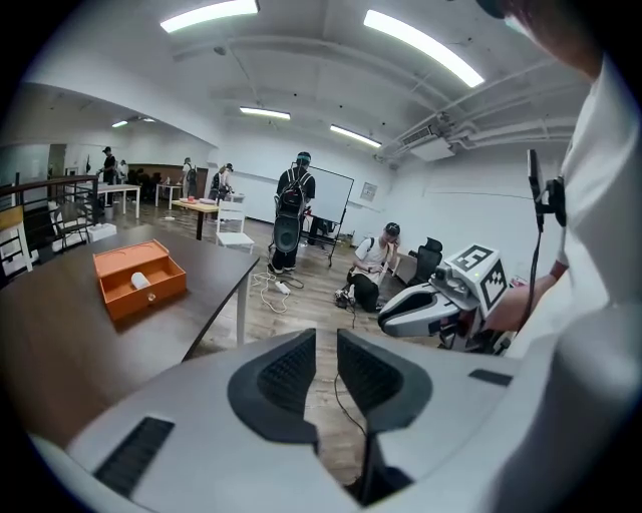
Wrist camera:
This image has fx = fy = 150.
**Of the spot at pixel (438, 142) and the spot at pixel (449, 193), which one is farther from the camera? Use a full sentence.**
Of the spot at pixel (449, 193) and the spot at pixel (438, 142), the camera is farther from the spot at pixel (449, 193).

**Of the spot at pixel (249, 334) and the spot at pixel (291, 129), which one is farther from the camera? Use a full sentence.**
Of the spot at pixel (291, 129) and the spot at pixel (249, 334), the camera is farther from the spot at pixel (291, 129).

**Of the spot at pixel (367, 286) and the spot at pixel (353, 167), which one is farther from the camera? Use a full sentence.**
Of the spot at pixel (353, 167) and the spot at pixel (367, 286), the camera is farther from the spot at pixel (353, 167).

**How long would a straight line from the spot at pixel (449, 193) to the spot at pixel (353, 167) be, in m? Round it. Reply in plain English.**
Straight-line distance, the spot at pixel (449, 193) to the spot at pixel (353, 167): 3.0m.

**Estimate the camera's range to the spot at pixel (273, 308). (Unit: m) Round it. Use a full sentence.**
The range from the camera to the spot at pixel (273, 308) is 1.5m.

